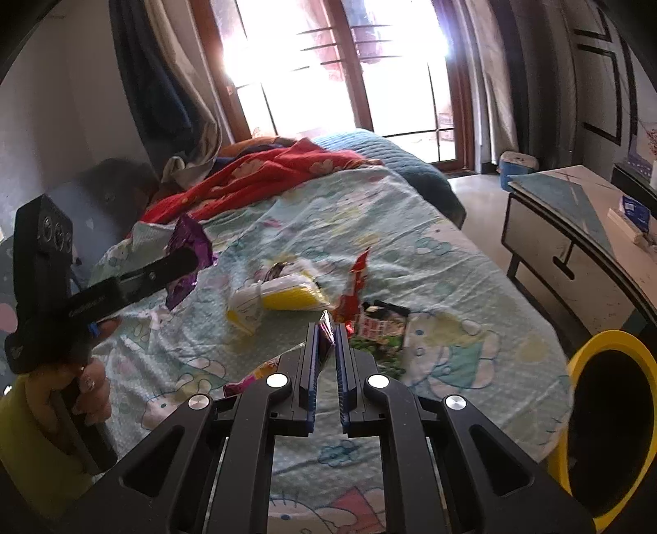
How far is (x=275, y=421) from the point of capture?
6.6 centimetres

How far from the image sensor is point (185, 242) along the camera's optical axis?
15.5 centimetres

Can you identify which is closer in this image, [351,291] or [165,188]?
[351,291]

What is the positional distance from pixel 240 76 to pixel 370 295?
168.5 cm

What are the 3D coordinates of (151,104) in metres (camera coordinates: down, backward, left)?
(-0.864, -0.863, 0.917)

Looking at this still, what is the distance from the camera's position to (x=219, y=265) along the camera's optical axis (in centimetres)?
35.2

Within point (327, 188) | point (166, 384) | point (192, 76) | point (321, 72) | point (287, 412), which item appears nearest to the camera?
point (287, 412)

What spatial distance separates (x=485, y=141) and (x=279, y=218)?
1874 mm

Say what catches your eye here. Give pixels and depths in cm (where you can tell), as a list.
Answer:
- low table (574,230)
- light blue bedsheet (431,263): 27.5 cm
- red blanket (262,176): 52.4 cm
- red wrapper (354,284): 25.6 cm
- thin pink wrapper (326,324): 12.3 cm
- yellow-rimmed bin (607,411)

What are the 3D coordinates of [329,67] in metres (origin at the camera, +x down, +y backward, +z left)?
(-1.312, -1.252, -0.016)

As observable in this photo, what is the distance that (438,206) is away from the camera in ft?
2.393

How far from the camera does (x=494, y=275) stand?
0.233 m

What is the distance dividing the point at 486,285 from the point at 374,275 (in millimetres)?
127

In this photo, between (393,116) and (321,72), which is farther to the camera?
(393,116)

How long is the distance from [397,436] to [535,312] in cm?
24.3

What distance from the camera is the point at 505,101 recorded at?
3.564ft

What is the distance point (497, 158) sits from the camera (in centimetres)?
143.4

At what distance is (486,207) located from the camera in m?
1.364
